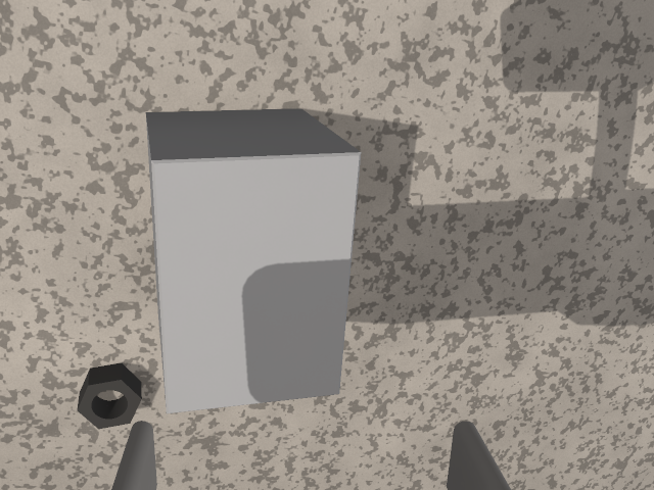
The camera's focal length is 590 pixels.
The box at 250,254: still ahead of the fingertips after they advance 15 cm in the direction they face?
Nope

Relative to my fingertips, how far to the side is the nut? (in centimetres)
Left 8.0 cm

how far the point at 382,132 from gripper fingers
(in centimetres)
16.4 cm

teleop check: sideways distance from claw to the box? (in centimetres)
Left 1.2 cm

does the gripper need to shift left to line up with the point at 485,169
Nope

